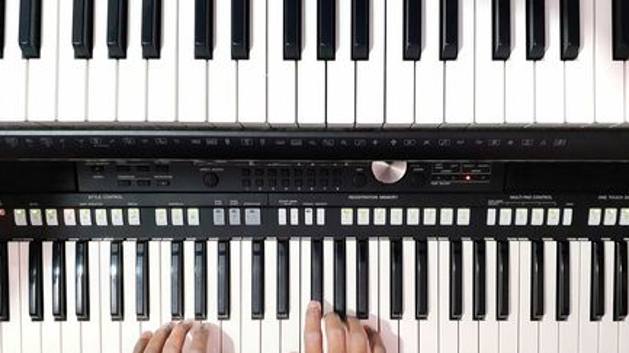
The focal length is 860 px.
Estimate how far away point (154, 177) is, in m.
0.969
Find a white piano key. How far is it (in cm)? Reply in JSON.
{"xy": [270, 307], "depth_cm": 98.7}
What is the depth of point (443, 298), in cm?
99.0
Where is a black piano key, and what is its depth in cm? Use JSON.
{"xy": [257, 282], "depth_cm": 97.9}
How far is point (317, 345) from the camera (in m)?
0.962
